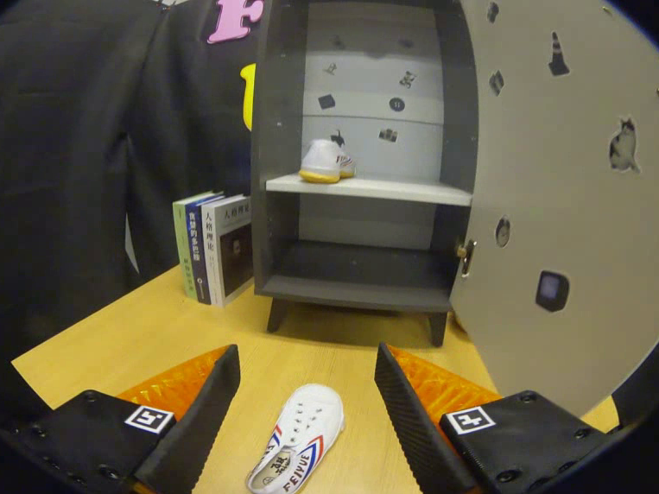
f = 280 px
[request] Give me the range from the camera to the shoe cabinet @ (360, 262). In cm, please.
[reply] It's about 58.6 centimetres away.
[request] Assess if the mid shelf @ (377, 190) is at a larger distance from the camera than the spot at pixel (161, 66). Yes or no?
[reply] no
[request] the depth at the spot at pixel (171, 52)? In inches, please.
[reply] The spot at pixel (171, 52) sits about 23.7 inches away.
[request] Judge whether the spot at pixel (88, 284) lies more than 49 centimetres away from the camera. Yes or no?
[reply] yes
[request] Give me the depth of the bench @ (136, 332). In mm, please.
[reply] Depth: 435 millimetres.
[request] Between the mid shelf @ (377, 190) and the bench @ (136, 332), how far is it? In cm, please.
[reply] 53.2 centimetres
